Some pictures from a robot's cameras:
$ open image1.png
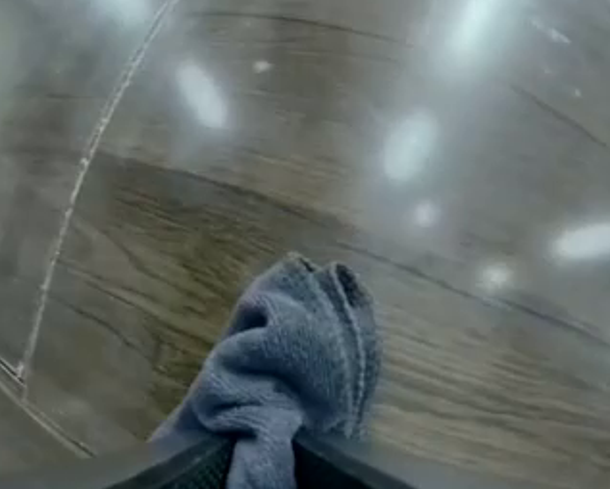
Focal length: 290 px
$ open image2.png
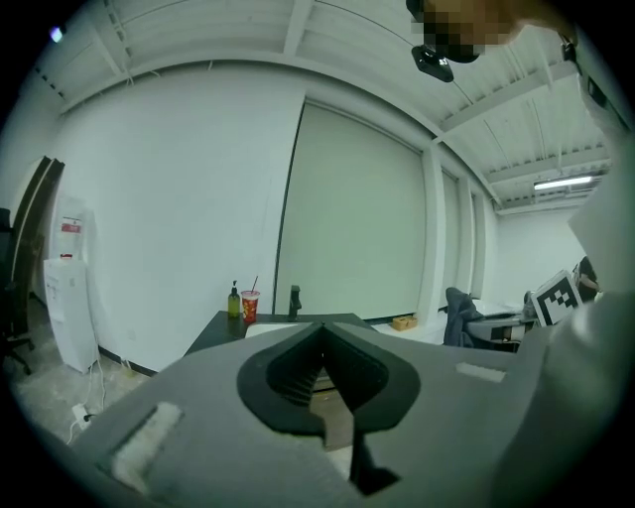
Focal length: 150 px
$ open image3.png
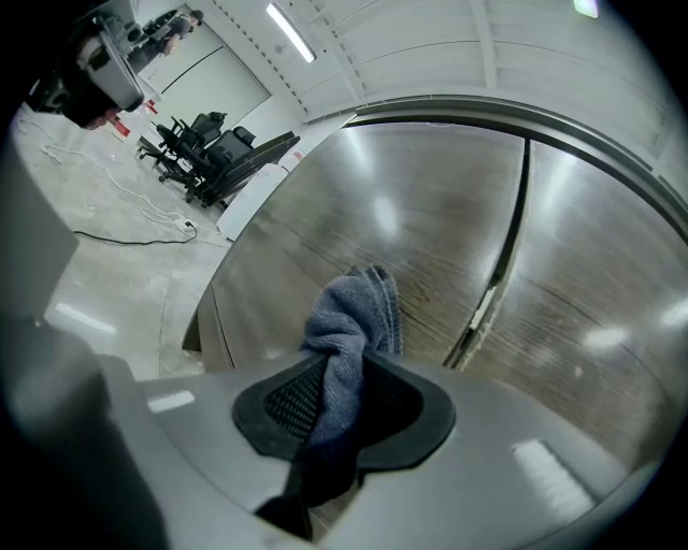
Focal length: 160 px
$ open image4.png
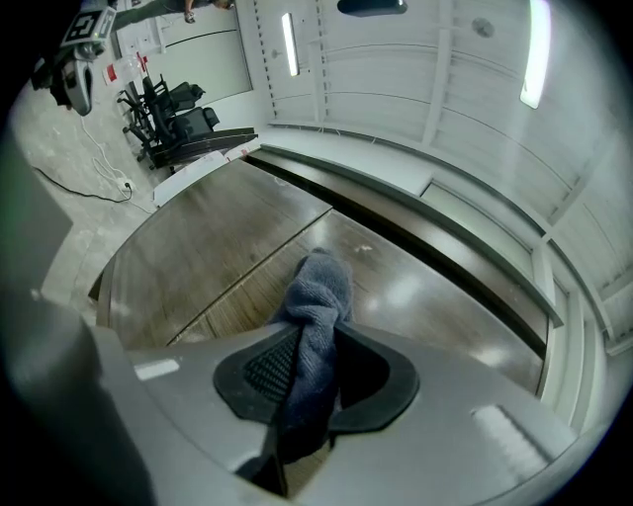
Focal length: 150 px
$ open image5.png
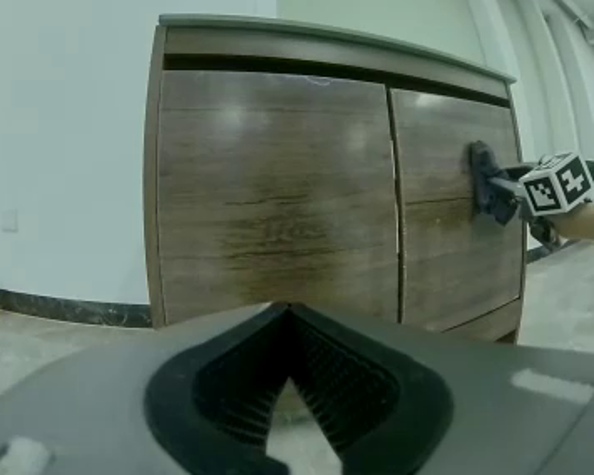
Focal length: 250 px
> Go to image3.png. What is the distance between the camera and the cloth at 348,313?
About 11.3 centimetres.
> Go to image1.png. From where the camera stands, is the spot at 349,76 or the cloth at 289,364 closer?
The cloth at 289,364 is closer to the camera.
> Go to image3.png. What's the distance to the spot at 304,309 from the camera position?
It's about 15.0 centimetres away.
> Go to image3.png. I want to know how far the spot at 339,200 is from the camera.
Somewhere near 19.3 centimetres.
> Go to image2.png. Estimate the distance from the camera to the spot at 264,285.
Looks like 82.6 centimetres.
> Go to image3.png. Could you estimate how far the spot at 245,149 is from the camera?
It's roughly 155.9 centimetres from the lens.
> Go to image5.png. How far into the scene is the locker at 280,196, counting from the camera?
34.6 centimetres or so.
